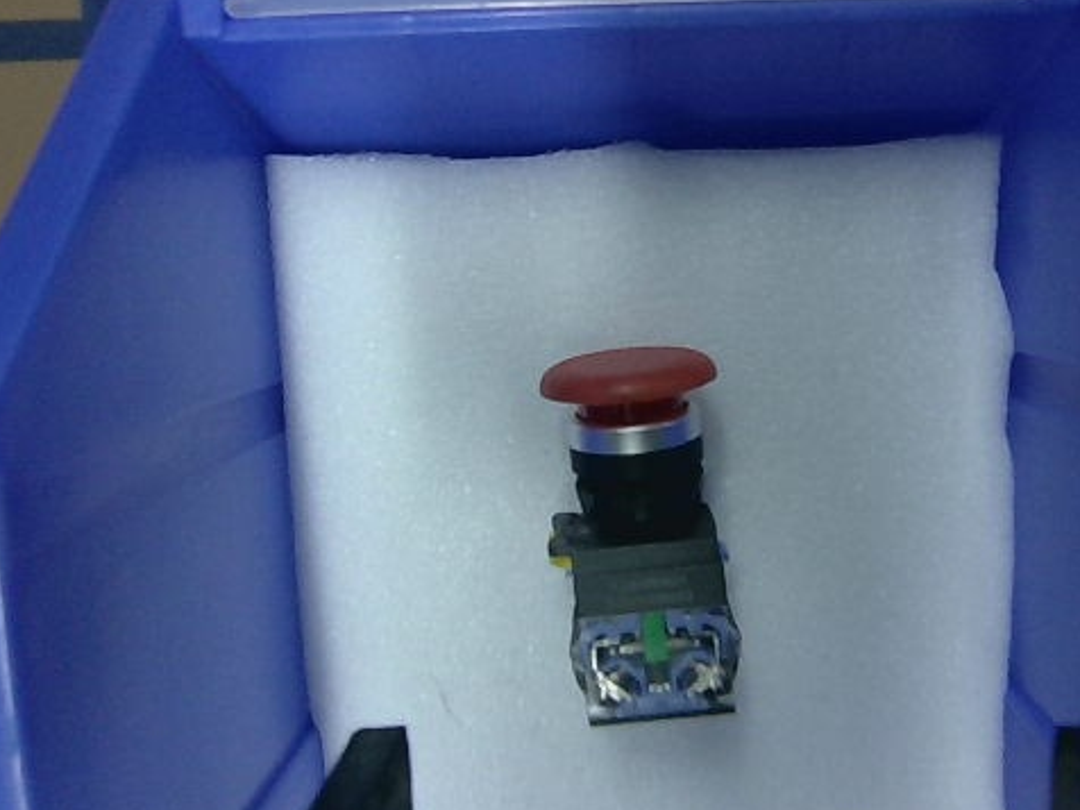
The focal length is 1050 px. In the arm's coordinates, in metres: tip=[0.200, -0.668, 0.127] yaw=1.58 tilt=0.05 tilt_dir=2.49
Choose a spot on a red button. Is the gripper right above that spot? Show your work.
Red button: pixel (636, 527)
Spot straight below the gripper: (708, 611)
Gap right in the picture ≈ -0.016 m
Gap up in the picture ≈ 0.019 m
Picture right, in the arm's axes = (cos(yaw), sin(yaw)) = (cos(1.58), sin(1.58)) = (-0.009, 1.000)
Picture up, in the arm's axes = (-sin(yaw), cos(yaw)) = (-1.000, -0.009)
Move = gap right × picture right + gap up × picture up = -0.016 × (-0.009, 1.000) + 0.019 × (-1.000, -0.009) = (-0.019, -0.016) m
New position = tip + move = (0.200, -0.668) + (-0.019, -0.016) = (0.181, -0.684) m
Distance to move = √((-0.019)² + (-0.016)²) = 0.025 m
Lined up (within 0.02 m)? 0.025 ≥ 0.02, so no
